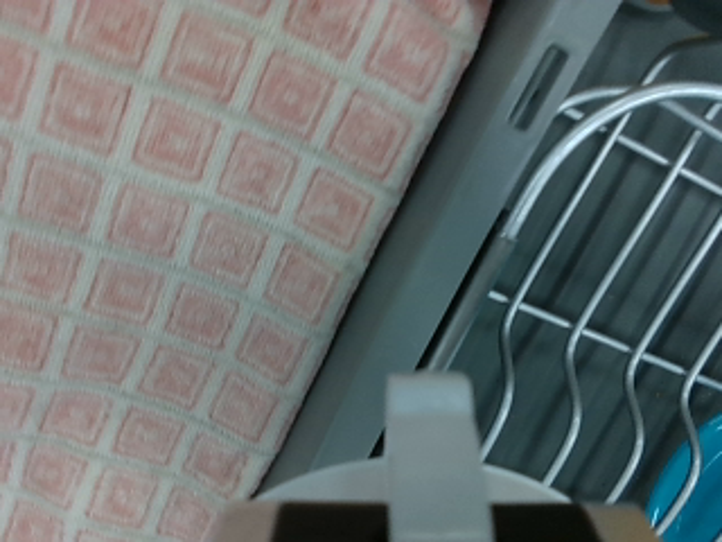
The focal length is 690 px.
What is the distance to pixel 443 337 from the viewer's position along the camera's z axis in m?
0.188

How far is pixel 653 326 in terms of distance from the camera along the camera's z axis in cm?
28.4

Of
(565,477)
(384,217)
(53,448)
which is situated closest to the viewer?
(384,217)

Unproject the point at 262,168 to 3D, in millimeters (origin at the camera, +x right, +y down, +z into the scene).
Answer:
(-29, -27, 184)

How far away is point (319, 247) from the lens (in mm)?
191

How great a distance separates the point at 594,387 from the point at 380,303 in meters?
0.167

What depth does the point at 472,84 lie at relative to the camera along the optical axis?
18.2cm

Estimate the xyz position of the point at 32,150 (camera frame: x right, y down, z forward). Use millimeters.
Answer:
(-84, -30, 173)

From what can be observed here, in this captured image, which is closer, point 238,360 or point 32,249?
point 32,249

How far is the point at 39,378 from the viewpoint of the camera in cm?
19.9

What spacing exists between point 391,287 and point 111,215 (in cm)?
7.6

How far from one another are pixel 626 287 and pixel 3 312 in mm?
239

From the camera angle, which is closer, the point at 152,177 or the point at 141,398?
the point at 152,177

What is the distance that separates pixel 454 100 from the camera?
19.0 cm

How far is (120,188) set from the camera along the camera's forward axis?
0.181 meters

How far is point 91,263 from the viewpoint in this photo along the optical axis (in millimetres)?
189

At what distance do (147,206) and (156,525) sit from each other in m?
0.105

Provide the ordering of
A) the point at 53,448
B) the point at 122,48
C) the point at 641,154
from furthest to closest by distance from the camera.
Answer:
1. the point at 641,154
2. the point at 53,448
3. the point at 122,48

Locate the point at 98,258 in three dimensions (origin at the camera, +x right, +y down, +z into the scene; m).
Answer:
(-0.074, -0.003, 0.189)

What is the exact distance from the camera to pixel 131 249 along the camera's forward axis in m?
0.188

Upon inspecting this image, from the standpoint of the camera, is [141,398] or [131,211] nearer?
[131,211]

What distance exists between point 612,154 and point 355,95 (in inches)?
5.62

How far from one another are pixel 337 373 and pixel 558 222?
11.2 centimetres
